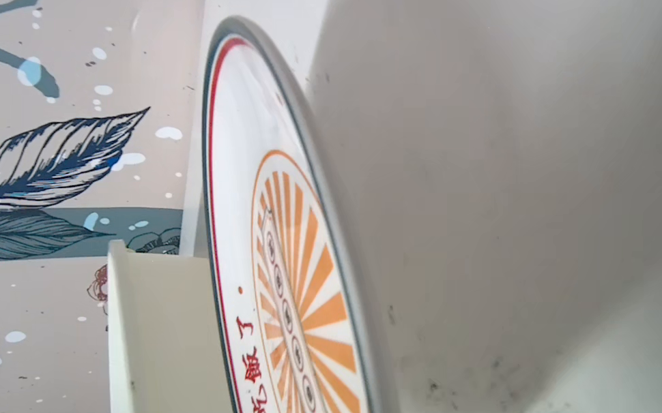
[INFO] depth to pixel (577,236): 4.3 in
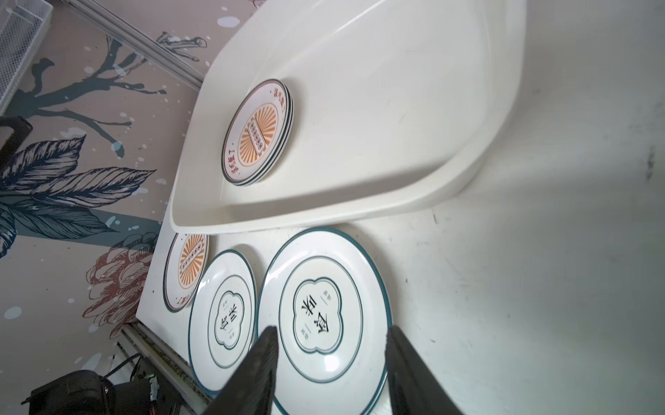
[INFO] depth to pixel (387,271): 8.8 in
